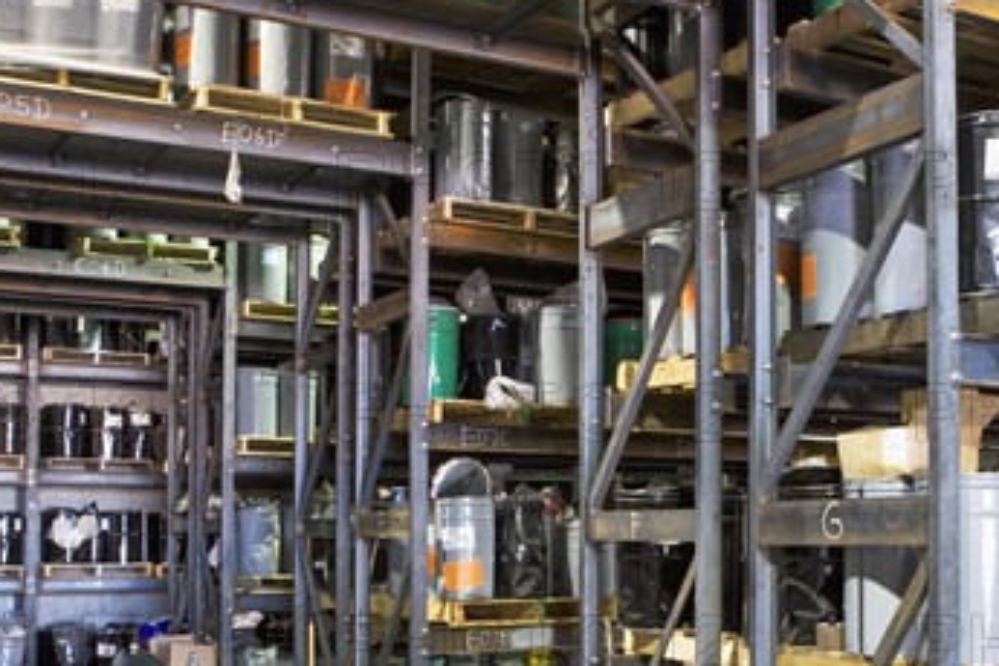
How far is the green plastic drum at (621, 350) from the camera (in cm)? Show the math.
Edge pixels: (616, 315), (616, 386)
Real size ≈ 36.0 cm
Apparent size = 386 - 315 = 71 px
Focal length ≈ 1350 px
Distance from the camera = focal length × real size / apparent size = 1350 × 36.0 / 71 = 684.5 cm
